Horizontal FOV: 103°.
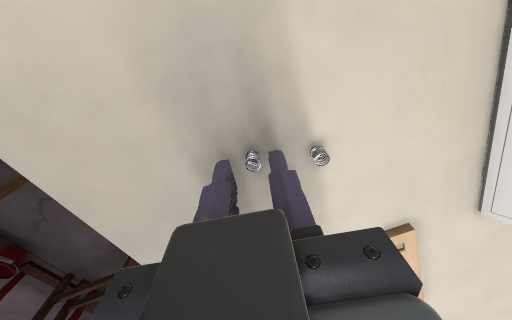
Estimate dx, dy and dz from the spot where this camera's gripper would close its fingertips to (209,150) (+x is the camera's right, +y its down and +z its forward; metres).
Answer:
(-0.036, -0.016, 0.014)

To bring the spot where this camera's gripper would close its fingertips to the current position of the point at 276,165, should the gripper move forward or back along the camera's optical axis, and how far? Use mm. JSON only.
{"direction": "back", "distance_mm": 27}

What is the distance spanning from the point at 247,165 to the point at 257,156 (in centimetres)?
1.1

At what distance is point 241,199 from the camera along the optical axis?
0.200 meters

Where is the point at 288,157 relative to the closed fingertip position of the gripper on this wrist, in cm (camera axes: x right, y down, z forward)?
(3.1, -1.0, 2.1)

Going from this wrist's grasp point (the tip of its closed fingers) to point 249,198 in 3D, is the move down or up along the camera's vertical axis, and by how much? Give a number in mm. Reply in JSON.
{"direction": "down", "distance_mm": 29}

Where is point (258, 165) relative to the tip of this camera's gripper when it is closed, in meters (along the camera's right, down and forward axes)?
(0.005, -0.004, 0.011)

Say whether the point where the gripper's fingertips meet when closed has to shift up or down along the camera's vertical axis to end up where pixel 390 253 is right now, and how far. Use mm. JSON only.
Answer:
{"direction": "down", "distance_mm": 19}

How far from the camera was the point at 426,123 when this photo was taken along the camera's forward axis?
168mm

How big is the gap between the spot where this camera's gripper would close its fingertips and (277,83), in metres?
0.066

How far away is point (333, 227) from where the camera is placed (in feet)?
0.741

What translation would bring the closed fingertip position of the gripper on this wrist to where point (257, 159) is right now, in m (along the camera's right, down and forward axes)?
(0.004, -0.008, 0.005)

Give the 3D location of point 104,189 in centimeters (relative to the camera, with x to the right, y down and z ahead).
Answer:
(-13.8, 2.7, 18.7)

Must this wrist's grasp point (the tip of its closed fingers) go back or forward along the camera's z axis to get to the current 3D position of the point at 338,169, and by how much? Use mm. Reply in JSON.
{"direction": "forward", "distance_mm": 29}

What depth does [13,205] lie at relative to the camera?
3.816ft

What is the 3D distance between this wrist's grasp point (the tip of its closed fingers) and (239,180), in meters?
0.035

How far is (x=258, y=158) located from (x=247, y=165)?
0.012 meters

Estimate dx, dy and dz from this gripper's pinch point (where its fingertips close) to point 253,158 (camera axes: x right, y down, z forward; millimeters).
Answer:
(1, -9, 4)

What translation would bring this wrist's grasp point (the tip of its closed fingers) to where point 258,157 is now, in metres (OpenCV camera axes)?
(0.005, -0.010, 0.010)

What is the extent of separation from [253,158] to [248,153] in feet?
0.037
